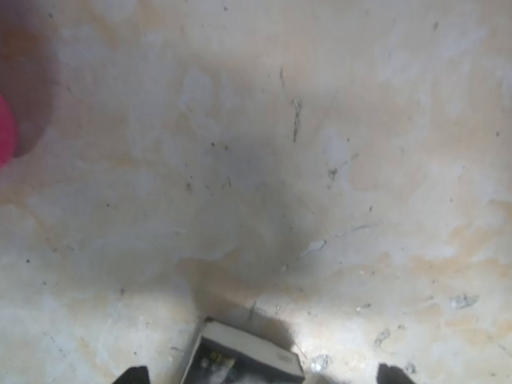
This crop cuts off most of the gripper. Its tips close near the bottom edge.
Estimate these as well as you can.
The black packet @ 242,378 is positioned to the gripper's left.
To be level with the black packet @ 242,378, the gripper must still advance 0.012 meters.
